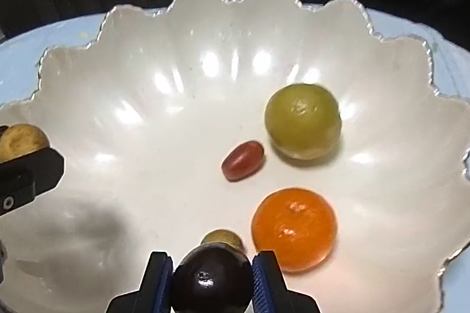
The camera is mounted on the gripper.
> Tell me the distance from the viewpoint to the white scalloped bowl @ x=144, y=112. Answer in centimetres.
It's about 28.9 centimetres away.
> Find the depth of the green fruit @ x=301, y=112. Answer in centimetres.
Its depth is about 21.9 centimetres.
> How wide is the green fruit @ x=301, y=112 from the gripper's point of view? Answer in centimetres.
Looks like 4.6 centimetres.
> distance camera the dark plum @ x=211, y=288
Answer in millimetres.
I'd say 107 millimetres.
